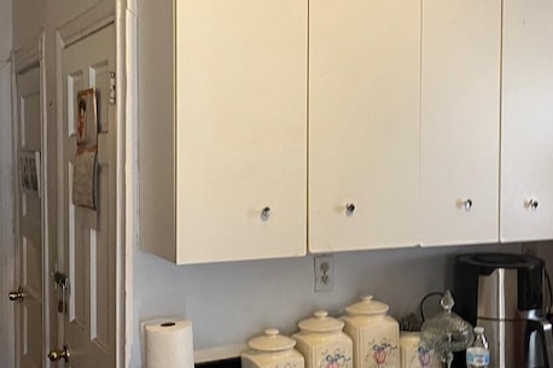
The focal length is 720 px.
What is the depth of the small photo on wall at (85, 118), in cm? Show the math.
Edge pixels: (88, 88), (88, 150)
Physical size ≈ 18.3 cm
Size in pixels = 150 - 88 = 62 px
Depth = focal length × physical size / size in pixels = 720 × 18.3 / 62 = 212.5 cm
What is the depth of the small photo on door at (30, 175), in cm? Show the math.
Edge pixels: (28, 150), (29, 191)
Physical size ≈ 17.6 cm
Size in pixels = √((29 - 28)² + (191 - 150)²) = 41 px
Depth = focal length × physical size / size in pixels = 720 × 17.6 / 41 = 309.1 cm
